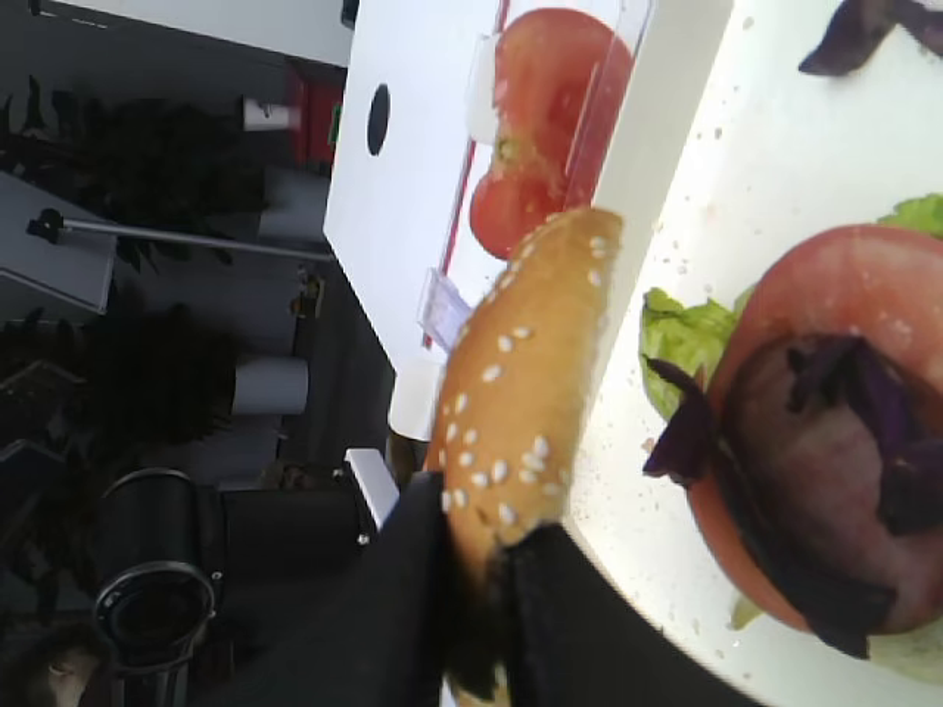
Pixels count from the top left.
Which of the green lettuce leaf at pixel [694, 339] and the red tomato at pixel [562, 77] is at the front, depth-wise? green lettuce leaf
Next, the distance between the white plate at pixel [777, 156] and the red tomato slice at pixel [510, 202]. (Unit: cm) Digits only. 9.7
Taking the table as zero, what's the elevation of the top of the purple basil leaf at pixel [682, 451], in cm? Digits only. 4.2
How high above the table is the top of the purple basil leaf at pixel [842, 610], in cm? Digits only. 3.5
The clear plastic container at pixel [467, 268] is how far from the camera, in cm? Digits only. 41.7
